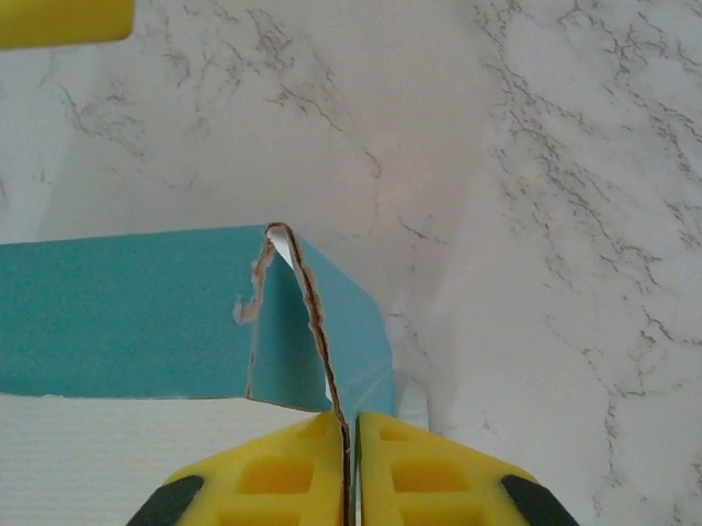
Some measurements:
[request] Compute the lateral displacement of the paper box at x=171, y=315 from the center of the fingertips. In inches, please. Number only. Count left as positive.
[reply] 1.1
